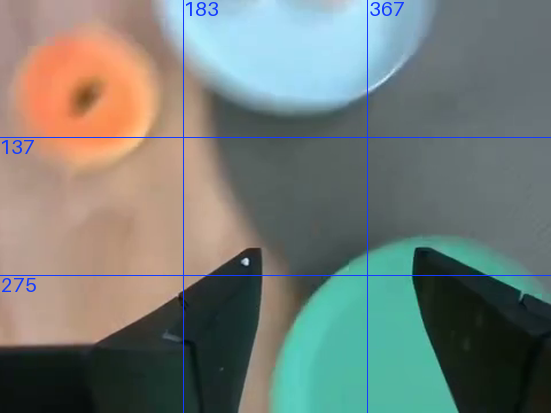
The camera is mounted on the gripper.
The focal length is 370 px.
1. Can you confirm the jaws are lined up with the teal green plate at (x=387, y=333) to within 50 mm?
no
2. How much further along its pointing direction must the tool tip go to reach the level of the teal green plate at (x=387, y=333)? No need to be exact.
approximately 115 mm
